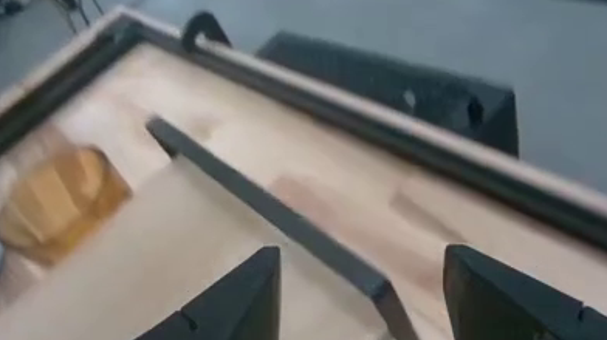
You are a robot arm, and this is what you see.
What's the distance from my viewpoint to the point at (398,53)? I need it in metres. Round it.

The camera is 1.94 metres from the point at (398,53).

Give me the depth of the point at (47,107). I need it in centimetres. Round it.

About 77 centimetres.

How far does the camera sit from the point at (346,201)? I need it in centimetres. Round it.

It's about 46 centimetres away.

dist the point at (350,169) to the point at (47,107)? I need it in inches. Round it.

roughly 21 inches

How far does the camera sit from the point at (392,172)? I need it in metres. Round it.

I'd say 0.47 metres.

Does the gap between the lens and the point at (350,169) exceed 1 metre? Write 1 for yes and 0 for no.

0

